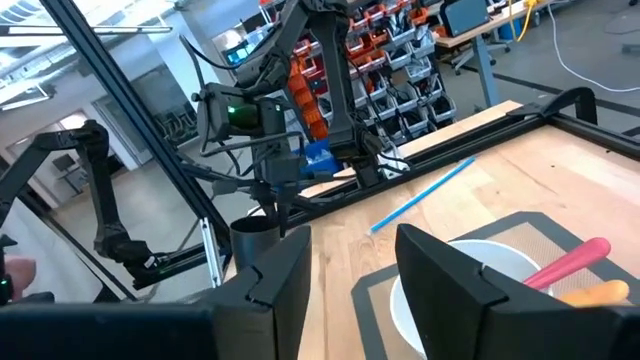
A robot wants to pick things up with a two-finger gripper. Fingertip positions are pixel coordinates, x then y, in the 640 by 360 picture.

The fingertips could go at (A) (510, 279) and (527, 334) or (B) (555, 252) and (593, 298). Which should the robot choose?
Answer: B

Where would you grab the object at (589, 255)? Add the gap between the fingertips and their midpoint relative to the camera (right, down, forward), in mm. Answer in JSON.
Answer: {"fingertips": [[559, 253], [582, 297]], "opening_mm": 51, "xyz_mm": [216, 80, 279]}

